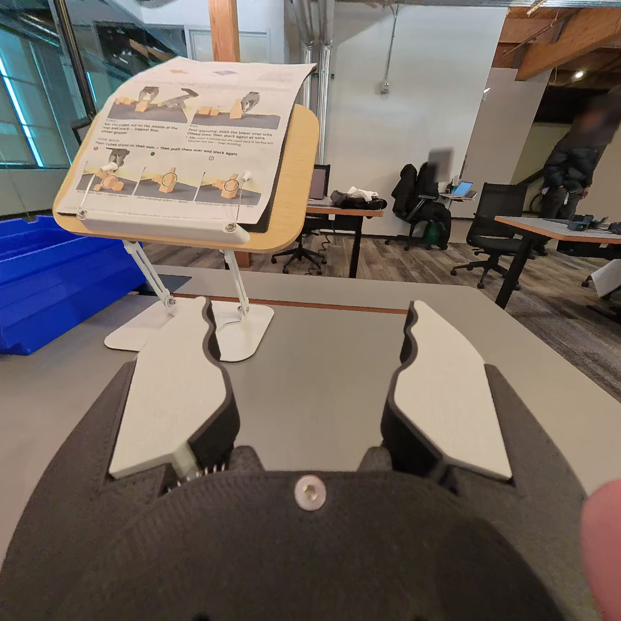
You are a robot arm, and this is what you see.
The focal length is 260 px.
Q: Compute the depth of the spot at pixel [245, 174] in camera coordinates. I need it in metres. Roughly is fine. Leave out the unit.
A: 0.34
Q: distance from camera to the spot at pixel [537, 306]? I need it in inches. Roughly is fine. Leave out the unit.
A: 96
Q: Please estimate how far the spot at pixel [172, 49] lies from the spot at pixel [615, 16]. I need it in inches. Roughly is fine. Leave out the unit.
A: 238
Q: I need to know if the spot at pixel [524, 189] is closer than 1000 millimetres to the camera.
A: no
